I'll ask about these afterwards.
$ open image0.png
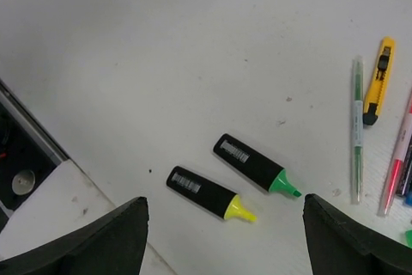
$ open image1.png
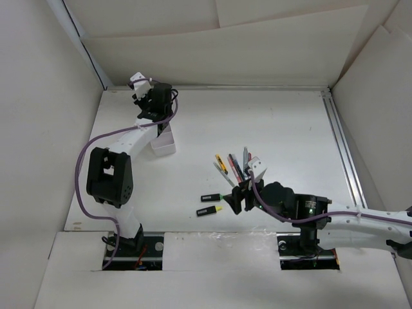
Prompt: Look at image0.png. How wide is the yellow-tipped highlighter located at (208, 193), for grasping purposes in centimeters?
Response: about 2.6 cm

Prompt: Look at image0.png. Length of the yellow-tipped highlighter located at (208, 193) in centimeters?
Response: about 9.8 cm

